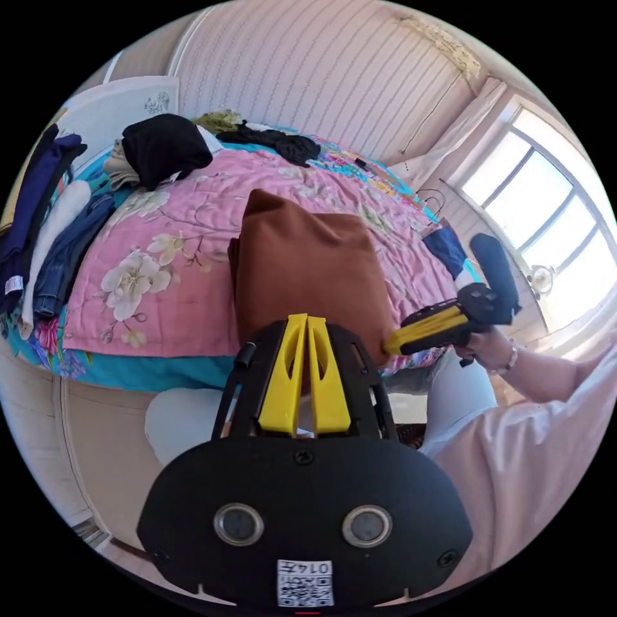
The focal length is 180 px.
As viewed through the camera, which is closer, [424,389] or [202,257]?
[202,257]

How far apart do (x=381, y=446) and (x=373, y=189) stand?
110.2cm

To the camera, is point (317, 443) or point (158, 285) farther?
point (158, 285)

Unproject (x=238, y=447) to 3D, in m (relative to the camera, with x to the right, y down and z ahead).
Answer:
(-0.023, 0.043, 0.047)

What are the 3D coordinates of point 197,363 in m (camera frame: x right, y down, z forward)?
(-0.169, 0.074, 0.237)

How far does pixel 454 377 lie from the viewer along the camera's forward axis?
39.8 cm

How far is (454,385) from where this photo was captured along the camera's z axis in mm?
374

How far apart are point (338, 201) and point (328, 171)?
13.62 inches

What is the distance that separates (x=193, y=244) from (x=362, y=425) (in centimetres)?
36.3

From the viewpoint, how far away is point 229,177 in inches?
16.68

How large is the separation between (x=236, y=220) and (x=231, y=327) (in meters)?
0.24

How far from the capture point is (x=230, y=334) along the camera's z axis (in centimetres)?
25.9

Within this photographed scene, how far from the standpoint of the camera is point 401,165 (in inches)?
60.08

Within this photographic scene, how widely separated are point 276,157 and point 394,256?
2.178ft

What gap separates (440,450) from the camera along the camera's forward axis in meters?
0.23

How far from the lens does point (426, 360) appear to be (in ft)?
1.61

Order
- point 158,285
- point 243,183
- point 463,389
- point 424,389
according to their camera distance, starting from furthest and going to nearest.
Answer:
point 424,389, point 243,183, point 463,389, point 158,285

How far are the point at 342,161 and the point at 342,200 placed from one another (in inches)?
29.39

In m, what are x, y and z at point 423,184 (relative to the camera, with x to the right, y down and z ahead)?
(1.449, -1.656, 1.680)

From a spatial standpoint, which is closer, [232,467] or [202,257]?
[232,467]

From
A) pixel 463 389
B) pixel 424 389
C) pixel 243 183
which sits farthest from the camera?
pixel 424 389

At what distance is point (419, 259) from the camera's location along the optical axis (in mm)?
569

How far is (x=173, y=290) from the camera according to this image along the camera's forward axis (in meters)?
0.24
